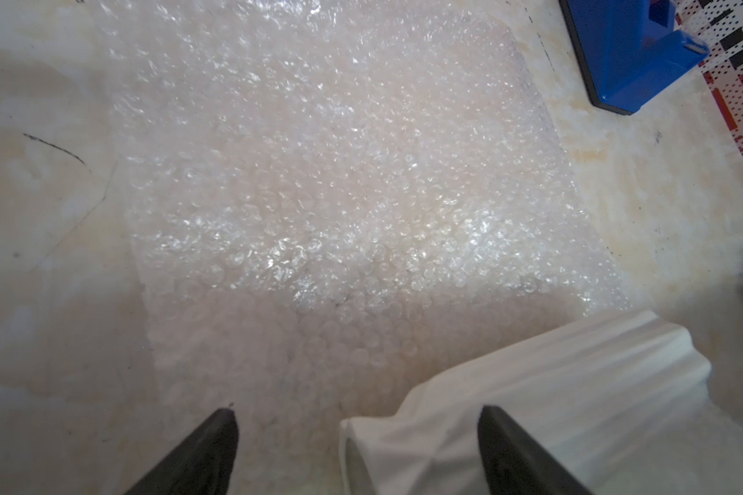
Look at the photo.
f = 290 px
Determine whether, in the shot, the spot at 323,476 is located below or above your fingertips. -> Below
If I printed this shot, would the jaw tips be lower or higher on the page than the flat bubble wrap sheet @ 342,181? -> Lower
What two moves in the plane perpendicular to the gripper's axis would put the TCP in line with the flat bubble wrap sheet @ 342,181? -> 0.3 inches to the left / 1.9 inches up
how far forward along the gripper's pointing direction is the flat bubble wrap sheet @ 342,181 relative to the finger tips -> 4.1 inches
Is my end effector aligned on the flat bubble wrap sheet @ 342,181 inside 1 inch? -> No
